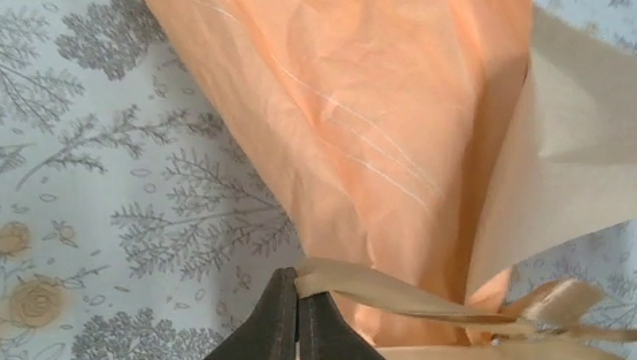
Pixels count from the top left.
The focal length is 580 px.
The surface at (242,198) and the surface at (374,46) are 13.5 centimetres apart.
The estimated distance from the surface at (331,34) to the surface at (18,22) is 20.4 centimetres.
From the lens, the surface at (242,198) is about 37.3 centimetres away.
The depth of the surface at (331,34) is 29.2 centimetres.
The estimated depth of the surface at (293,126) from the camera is 26.3 centimetres.
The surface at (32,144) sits 34.3 centimetres from the camera.
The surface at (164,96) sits 37.4 centimetres from the camera.
